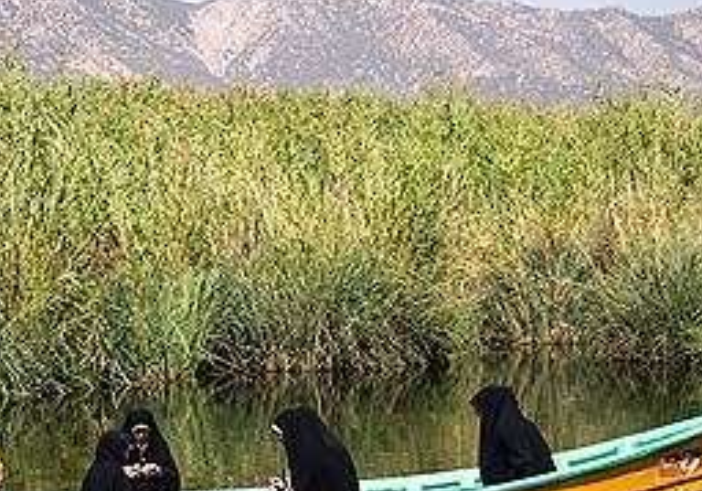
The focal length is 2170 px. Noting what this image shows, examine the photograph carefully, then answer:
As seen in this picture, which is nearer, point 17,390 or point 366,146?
point 17,390

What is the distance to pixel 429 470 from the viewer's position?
17632mm

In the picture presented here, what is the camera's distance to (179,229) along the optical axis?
79.4 feet

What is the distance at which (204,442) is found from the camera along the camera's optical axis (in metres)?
19.5

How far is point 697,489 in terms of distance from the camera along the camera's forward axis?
1288cm

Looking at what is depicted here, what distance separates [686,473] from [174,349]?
11115mm

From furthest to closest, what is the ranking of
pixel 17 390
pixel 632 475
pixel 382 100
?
pixel 382 100, pixel 17 390, pixel 632 475

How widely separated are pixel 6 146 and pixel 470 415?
629 centimetres

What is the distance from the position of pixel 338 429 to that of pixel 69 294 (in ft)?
11.8

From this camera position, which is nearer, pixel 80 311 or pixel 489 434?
pixel 489 434

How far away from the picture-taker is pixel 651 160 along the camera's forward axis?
2911cm

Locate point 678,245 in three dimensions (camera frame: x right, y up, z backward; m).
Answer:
(3.63, 0.00, -24.25)

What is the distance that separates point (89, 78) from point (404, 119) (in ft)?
15.2

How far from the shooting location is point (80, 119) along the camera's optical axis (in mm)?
25718

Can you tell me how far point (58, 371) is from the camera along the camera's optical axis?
2211 cm

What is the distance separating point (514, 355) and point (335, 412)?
520cm

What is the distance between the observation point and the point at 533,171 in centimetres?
2869

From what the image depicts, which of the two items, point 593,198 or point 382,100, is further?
point 382,100

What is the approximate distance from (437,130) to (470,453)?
12505mm

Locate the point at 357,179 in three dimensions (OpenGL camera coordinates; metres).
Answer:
(0.08, 0.78, -25.67)

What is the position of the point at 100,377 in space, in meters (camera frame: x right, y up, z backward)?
(-2.66, -1.40, -22.91)

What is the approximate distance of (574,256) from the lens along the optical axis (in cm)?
2622

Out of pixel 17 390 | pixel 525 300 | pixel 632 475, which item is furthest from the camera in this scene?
pixel 525 300
